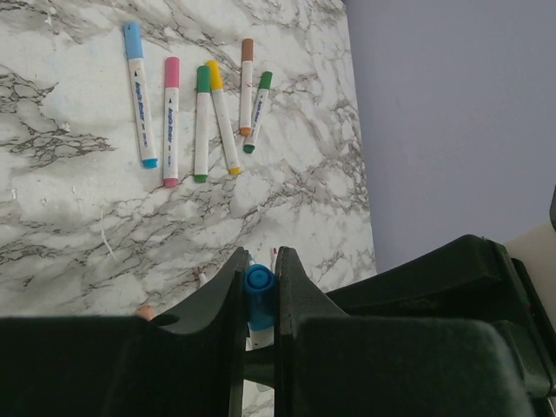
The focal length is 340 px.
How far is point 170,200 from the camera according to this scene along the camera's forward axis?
1.033ft

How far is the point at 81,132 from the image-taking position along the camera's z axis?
25.3 centimetres

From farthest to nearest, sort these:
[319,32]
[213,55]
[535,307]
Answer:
1. [319,32]
2. [213,55]
3. [535,307]

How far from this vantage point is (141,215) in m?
0.29

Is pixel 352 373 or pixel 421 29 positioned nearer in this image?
pixel 352 373

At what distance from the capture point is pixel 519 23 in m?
0.59

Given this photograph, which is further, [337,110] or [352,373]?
[337,110]

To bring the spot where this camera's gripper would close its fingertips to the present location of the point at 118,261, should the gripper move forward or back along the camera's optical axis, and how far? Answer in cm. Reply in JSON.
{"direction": "forward", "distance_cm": 12.0}

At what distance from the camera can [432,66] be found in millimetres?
669

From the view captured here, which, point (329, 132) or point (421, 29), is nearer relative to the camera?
point (329, 132)

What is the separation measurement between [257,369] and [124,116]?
232 mm

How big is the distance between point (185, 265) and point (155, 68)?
185 mm

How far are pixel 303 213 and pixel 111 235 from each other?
294mm

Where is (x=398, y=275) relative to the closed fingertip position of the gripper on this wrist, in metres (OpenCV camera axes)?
(0.060, 0.010, 0.004)

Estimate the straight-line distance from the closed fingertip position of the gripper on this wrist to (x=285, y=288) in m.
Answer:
0.05

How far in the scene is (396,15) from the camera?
2.290ft

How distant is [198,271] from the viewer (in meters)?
0.33

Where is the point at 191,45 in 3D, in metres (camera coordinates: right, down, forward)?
(-0.093, -0.173, 0.350)

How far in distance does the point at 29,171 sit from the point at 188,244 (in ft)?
0.47

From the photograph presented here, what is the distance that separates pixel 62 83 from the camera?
0.24 meters

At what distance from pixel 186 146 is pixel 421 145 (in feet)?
1.73

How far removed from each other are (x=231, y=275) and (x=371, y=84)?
73.0cm

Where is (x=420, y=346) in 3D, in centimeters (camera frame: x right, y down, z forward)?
(1.3, 1.3, 3.2)

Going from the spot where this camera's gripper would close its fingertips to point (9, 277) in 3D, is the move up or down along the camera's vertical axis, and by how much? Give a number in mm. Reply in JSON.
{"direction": "down", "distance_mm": 22}

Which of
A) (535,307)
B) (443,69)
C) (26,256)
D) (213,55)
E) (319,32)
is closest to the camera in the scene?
(535,307)

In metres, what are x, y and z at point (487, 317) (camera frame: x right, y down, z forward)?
(0.081, 0.041, 0.133)

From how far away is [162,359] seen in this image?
0.04m
